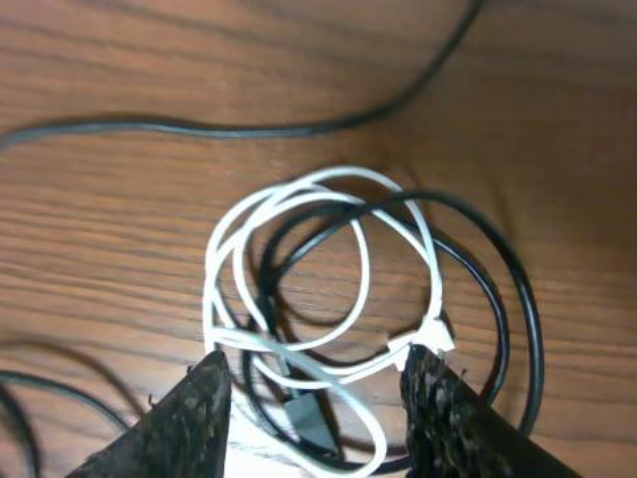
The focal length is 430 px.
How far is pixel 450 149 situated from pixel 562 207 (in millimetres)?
54

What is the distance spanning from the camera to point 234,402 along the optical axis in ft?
0.632

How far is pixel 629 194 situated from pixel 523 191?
4.5 cm

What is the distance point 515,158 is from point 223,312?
5.75 inches

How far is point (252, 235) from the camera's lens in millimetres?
194

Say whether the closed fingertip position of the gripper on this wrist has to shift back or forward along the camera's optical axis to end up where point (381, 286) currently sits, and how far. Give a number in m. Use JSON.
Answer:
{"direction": "forward", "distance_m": 0.096}

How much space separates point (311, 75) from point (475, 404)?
0.534 feet

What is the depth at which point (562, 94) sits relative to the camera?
0.623 ft

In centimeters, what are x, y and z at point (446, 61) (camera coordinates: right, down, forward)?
(5.7, -7.9, 19.2)

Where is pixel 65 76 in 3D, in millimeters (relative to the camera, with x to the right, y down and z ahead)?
(-119, -77, 198)

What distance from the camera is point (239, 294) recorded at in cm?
19.4

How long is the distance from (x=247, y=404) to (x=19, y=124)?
17.0 cm

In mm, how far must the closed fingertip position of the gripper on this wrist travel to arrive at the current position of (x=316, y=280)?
99

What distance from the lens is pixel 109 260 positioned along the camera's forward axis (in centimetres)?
19.6

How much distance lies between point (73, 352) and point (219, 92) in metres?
0.138

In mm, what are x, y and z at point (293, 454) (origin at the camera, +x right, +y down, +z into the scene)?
(-11, 95, 189)

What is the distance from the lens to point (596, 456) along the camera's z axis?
186 mm

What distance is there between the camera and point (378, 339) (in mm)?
191

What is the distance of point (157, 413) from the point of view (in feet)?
0.219

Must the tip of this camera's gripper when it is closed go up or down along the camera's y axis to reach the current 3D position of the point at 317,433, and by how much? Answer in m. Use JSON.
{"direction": "down", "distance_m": 0.052}

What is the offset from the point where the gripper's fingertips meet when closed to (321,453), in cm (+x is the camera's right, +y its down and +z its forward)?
(0.4, 6.1, 9.6)

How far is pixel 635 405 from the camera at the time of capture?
18.6 centimetres
